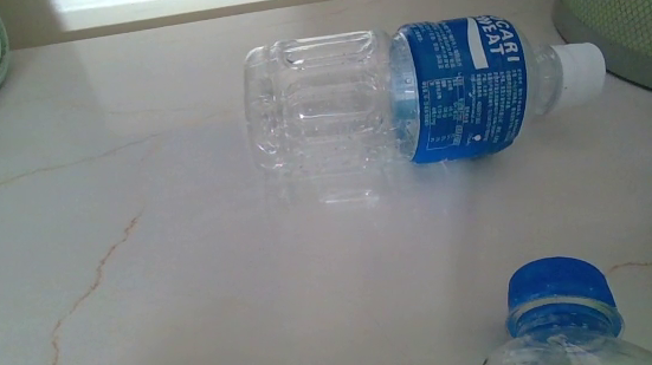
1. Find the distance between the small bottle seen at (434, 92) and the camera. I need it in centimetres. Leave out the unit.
19.2
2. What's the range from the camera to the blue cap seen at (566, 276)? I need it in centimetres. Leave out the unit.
14.2
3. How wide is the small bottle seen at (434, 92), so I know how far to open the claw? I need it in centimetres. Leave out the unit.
6.0
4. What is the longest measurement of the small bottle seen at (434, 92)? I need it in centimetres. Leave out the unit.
16.0
